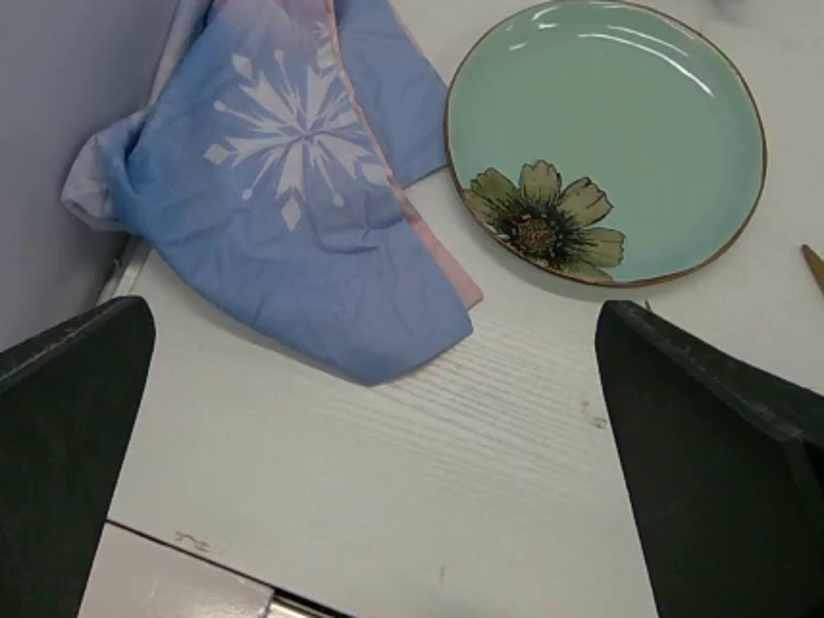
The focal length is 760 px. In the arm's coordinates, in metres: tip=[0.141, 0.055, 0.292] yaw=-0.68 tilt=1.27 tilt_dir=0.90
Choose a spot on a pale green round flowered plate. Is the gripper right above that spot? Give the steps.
Pale green round flowered plate: pixel (605, 137)
Going straight down, the gripper lands at: (408, 450)
Error right in the picture ≈ 0.123 m
Error up in the picture ≈ 0.192 m
Picture right, in the arm's axes = (cos(yaw), sin(yaw)) = (cos(-0.68), sin(-0.68)) = (0.778, -0.629)
Picture up, in the arm's axes = (-sin(yaw), cos(yaw)) = (0.629, 0.778)
Move = error right × picture right + error up × picture up = 0.123 × (0.778, -0.629) + 0.192 × (0.629, 0.778) = (0.216, 0.072) m
Goal = tip + move = (0.141, 0.055) + (0.216, 0.072) = (0.357, 0.127) m
Distance to move = √(0.216² + 0.072²) = 0.228 m
Lined up (within 0.02 m)? 0.228 ≥ 0.02, so no
